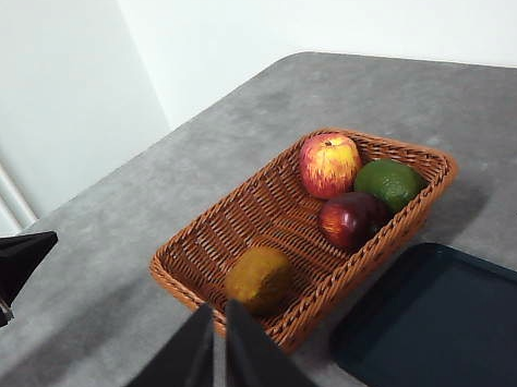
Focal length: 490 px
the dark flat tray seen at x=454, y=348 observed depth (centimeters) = 40
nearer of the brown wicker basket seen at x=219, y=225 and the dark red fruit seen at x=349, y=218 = dark red fruit
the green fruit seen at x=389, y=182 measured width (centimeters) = 6
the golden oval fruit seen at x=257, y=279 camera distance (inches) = 18
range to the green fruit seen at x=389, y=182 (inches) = 19
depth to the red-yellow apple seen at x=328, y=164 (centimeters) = 54
